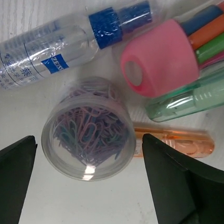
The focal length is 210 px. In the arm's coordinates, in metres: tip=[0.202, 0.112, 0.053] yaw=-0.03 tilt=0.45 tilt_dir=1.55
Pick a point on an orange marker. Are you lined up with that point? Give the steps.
Orange marker: pixel (179, 143)
Going straight down, the gripper lands at: (88, 139)
Error right in the image ~ 0.077 m
Error up in the image ~ -0.018 m
Image right, in the arm's axes = (cos(yaw), sin(yaw)) = (cos(-0.03), sin(-0.03)) = (1.000, -0.030)
Image up, in the arm's axes = (-sin(yaw), cos(yaw)) = (0.030, 1.000)
Move = error right * image right + error up * image up = 0.077 * (1.000, -0.030) + (-0.018) * (0.030, 1.000) = (0.076, -0.020) m
New position = tip + move = (0.202, 0.112) + (0.076, -0.020) = (0.278, 0.092) m
Length of the move = sqrt(0.076**2 + (-0.020)**2) = 0.079 m
Lined up (within 0.02 m)? 0.079 >= 0.02, so no
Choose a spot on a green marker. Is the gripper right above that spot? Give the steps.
Green marker: pixel (205, 90)
Going straight down, the gripper lands at: (88, 139)
Error right in the image ~ 0.088 m
Error up in the image ~ 0.030 m
Image right, in the arm's axes = (cos(yaw), sin(yaw)) = (cos(-0.03), sin(-0.03)) = (1.000, -0.030)
Image up, in the arm's axes = (-sin(yaw), cos(yaw)) = (0.030, 1.000)
Move = error right * image right + error up * image up = 0.088 * (1.000, -0.030) + 0.030 * (0.030, 1.000) = (0.089, 0.027) m
New position = tip + move = (0.202, 0.112) + (0.089, 0.027) = (0.291, 0.139) m
Length of the move = sqrt(0.089**2 + 0.027**2) = 0.093 m
Lined up (within 0.02 m)? 0.093 >= 0.02, so no
